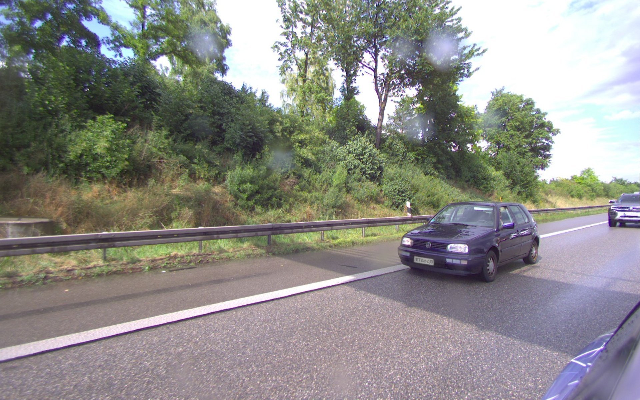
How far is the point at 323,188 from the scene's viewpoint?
1606cm

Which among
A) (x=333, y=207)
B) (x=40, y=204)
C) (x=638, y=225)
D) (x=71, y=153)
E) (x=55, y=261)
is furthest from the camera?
(x=638, y=225)

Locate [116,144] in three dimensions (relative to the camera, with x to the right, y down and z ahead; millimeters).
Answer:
(-6684, -1678, 11103)

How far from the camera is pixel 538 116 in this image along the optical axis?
36.5 metres

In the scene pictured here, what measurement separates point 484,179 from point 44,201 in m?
29.1

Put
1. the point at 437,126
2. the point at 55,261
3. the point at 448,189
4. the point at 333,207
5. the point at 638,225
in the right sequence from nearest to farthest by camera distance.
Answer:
the point at 55,261 < the point at 333,207 < the point at 638,225 < the point at 448,189 < the point at 437,126

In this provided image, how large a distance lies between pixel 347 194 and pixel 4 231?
1254 cm

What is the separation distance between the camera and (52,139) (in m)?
10.2

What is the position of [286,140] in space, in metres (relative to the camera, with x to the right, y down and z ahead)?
(-1.44, -2.66, 16.46)

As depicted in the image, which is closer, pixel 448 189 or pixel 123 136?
pixel 123 136

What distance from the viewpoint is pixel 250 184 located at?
1209 centimetres

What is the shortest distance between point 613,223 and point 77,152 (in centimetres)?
2553

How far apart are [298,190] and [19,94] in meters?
10.4

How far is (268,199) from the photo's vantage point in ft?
43.8

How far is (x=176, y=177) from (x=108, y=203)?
265 cm

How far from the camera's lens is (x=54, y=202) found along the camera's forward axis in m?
8.94

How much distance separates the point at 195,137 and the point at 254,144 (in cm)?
253

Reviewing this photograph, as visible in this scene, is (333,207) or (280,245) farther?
(333,207)

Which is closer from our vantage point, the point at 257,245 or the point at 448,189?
the point at 257,245

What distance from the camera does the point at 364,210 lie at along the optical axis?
1636 centimetres

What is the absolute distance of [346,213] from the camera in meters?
15.1

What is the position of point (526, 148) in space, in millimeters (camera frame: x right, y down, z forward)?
(21286, -4611, 33420)

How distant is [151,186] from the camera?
1122 cm
